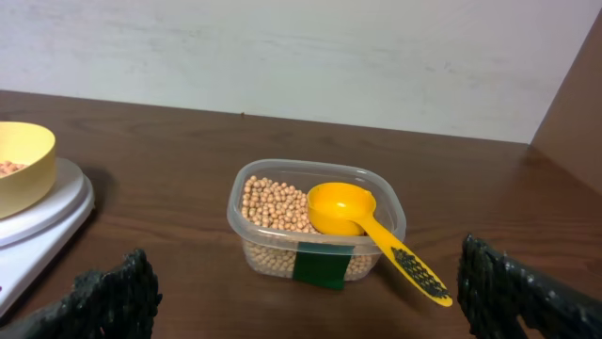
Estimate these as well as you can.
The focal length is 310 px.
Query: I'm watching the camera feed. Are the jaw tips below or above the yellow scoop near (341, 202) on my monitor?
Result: below
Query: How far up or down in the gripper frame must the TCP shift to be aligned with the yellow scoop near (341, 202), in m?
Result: 0.084 m down
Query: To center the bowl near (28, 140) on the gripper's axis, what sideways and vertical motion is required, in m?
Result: 0.275 m left, 0.031 m down
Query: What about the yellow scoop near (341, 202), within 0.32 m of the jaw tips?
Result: yes
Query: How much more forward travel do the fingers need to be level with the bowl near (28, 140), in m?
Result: 0.217 m
